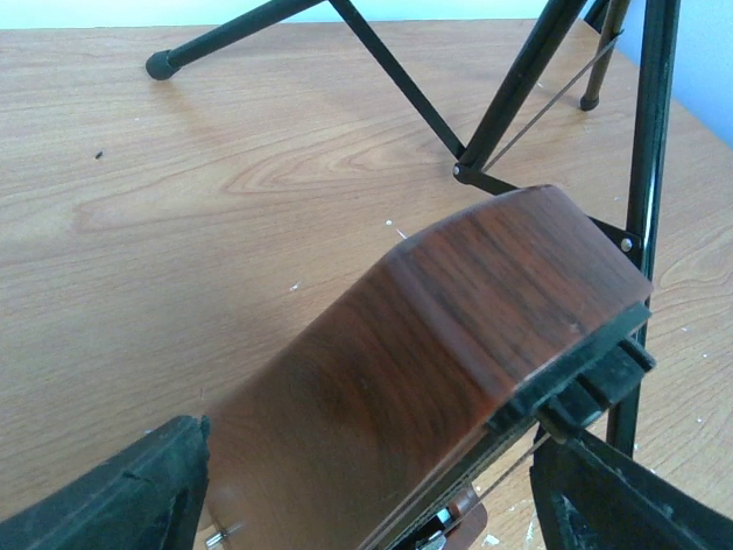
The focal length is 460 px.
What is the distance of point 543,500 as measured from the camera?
8.8cm

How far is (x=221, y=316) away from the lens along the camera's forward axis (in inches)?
10.22

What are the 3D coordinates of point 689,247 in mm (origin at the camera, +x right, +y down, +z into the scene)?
(295, -25, 415)

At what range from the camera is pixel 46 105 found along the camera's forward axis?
0.311 metres

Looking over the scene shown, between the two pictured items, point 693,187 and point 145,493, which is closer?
point 145,493

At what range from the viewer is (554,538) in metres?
0.083

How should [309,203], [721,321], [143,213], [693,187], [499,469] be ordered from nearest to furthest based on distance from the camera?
[499,469] < [143,213] < [309,203] < [721,321] < [693,187]

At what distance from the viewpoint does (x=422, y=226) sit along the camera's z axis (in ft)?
1.118

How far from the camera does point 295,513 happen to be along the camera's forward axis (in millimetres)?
106

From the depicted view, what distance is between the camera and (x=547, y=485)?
86mm

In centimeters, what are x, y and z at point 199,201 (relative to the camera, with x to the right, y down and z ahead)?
(-11.0, -4.9, 30.0)

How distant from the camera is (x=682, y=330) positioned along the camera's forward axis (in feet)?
1.157

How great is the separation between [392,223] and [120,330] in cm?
18.9

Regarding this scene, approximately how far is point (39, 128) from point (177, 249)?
0.438 feet

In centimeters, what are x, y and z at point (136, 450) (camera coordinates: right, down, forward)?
(-3.8, 2.9, 7.4)

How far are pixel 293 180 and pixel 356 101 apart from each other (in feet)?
0.390

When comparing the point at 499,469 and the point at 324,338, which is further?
the point at 499,469

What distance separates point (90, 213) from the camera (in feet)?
0.898

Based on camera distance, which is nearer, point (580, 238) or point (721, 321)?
point (580, 238)

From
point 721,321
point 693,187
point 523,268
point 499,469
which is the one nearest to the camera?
point 523,268

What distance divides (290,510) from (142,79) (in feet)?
1.162

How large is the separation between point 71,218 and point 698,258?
49.7 cm

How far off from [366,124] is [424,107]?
76 millimetres
